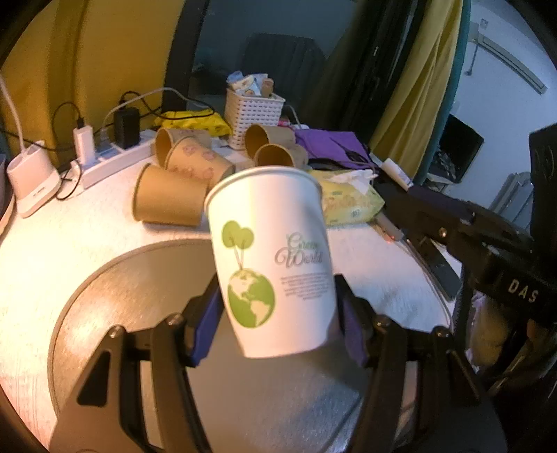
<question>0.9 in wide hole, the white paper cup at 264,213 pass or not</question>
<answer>no</answer>
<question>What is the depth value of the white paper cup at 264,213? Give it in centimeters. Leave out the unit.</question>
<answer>9.3</answer>
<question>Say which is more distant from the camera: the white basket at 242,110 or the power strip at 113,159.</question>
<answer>white basket</answer>
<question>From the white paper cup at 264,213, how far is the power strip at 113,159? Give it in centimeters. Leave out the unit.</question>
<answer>32.5</answer>
